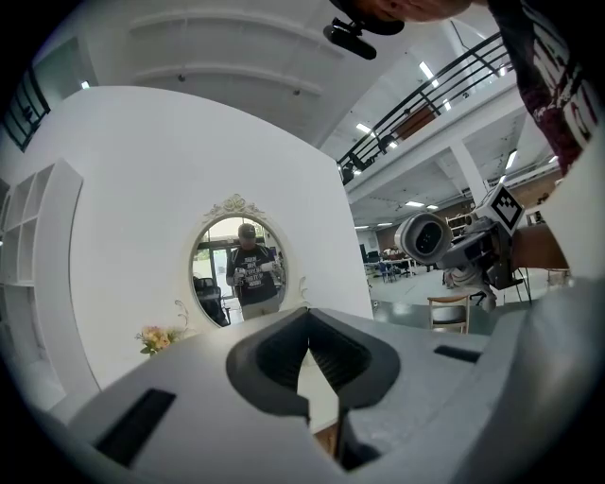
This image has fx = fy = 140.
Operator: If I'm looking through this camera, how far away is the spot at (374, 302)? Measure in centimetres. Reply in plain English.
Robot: From where the picture was taken, the spot at (374, 302) is about 281.8 centimetres away.
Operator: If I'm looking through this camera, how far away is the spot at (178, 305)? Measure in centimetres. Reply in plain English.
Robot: From where the picture was taken, the spot at (178, 305) is about 44.6 centimetres away.
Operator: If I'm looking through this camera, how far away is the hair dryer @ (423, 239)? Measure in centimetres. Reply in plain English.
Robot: From where the picture was taken, the hair dryer @ (423, 239) is about 17.5 centimetres away.
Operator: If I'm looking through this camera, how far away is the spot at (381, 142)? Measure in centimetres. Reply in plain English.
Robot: From where the picture was taken, the spot at (381, 142) is about 243.9 centimetres away.
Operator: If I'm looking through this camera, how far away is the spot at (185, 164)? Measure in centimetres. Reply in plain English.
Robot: From where the picture was taken, the spot at (185, 164) is about 56.2 centimetres away.
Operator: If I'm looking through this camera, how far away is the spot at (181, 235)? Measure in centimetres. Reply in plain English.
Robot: From where the picture was taken, the spot at (181, 235) is about 50.8 centimetres away.
